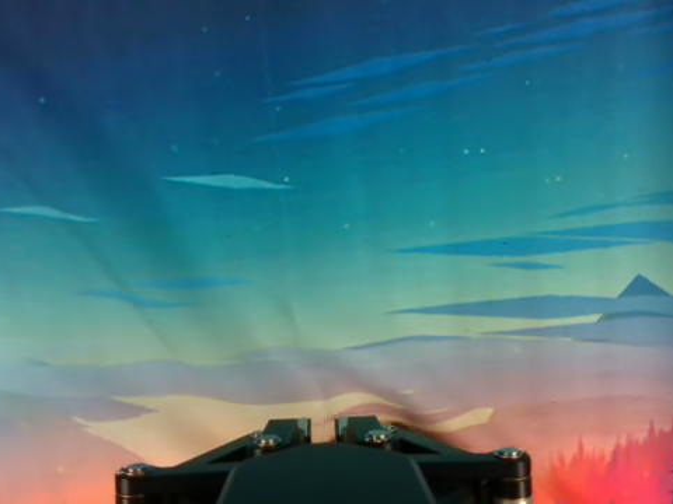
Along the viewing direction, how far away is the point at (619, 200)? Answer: Somewhere near 33.4 cm.
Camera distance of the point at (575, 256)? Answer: The point at (575, 256) sits about 34.0 cm away.
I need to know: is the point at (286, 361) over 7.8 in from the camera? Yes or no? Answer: Yes.
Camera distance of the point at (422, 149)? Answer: Maybe 32.6 cm.
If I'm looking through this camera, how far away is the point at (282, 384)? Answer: The point at (282, 384) sits about 35.2 cm away.
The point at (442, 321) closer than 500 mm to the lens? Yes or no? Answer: Yes.
